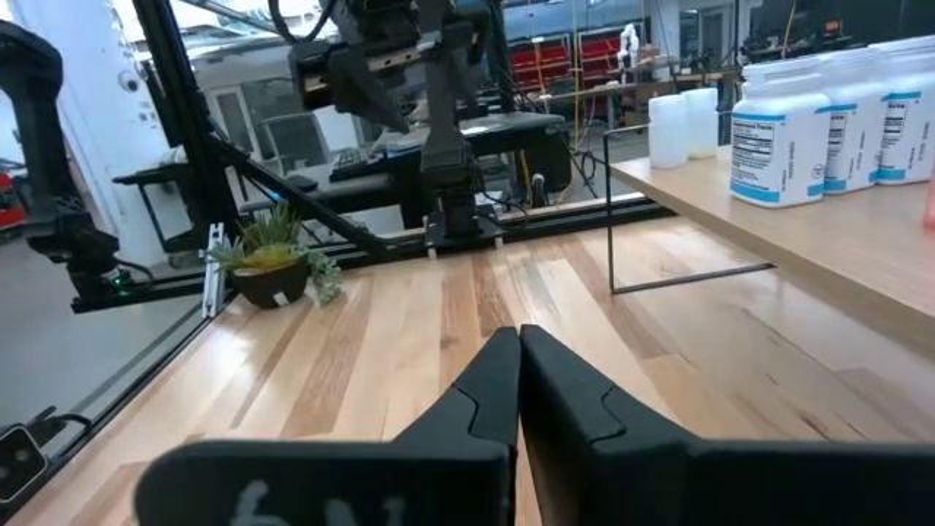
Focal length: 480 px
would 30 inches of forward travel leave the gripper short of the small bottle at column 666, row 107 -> no
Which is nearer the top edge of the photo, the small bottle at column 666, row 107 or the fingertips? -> the small bottle at column 666, row 107
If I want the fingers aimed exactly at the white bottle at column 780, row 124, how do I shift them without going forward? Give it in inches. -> 6.6 right, then 1.5 up
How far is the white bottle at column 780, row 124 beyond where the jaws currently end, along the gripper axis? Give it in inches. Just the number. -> 7.6
